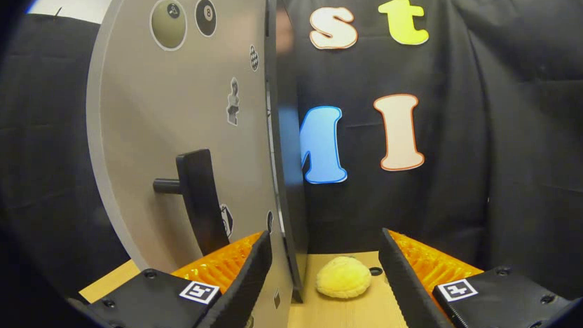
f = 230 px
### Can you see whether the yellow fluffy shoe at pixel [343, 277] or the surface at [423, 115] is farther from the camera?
The surface at [423, 115]

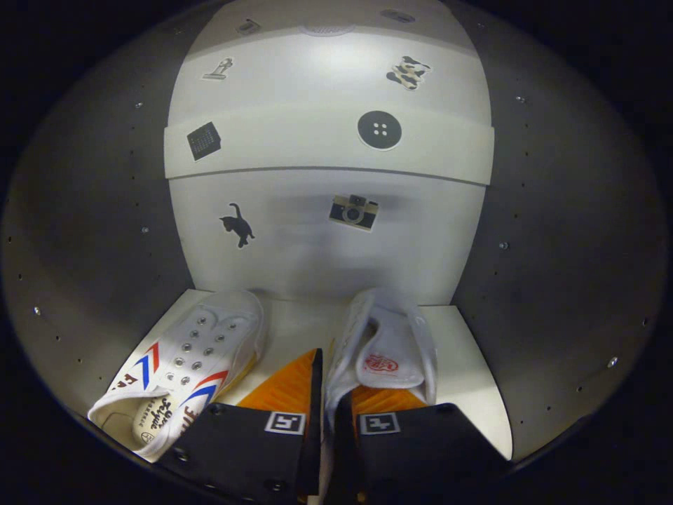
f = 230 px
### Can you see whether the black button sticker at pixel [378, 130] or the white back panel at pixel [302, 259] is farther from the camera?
The white back panel

